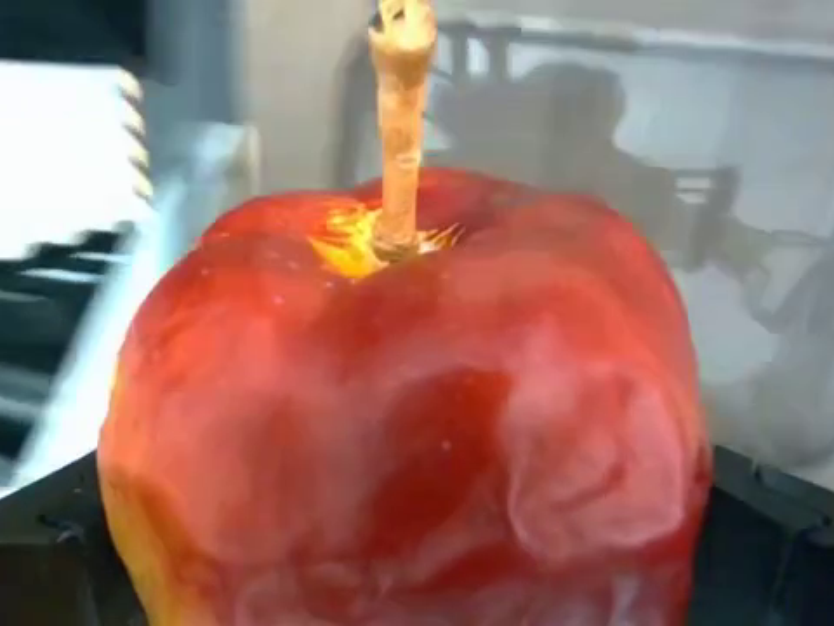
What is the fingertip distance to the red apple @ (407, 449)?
57 mm
